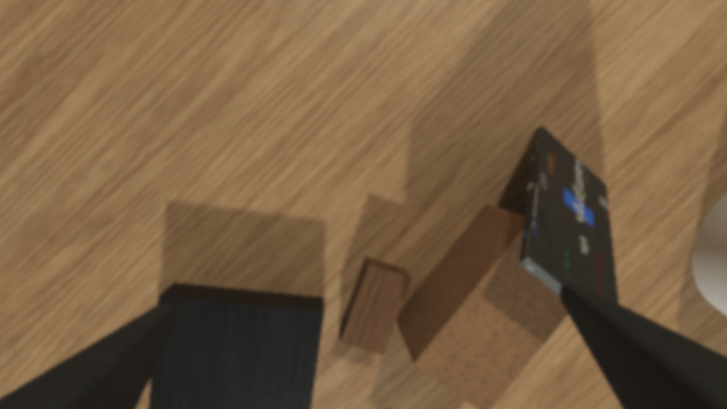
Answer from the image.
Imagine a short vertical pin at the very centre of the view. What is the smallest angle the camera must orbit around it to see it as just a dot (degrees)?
Approximately 9°.
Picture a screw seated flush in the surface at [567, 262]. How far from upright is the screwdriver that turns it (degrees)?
Approximately 49°.
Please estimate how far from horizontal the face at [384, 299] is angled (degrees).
Approximately 0°.
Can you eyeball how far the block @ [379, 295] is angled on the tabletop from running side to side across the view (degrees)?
Approximately 70°.
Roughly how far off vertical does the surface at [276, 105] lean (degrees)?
Approximately 90°.
